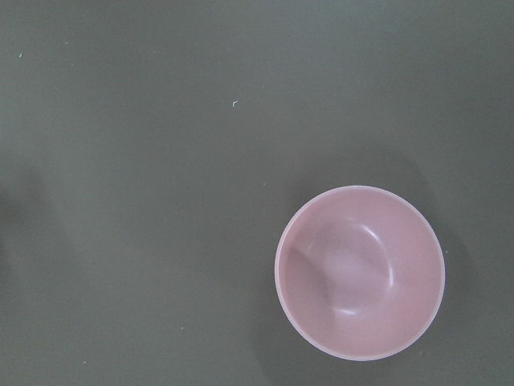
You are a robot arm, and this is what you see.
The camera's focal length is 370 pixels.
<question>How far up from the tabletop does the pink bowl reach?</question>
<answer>I'd say 4.4 cm.</answer>
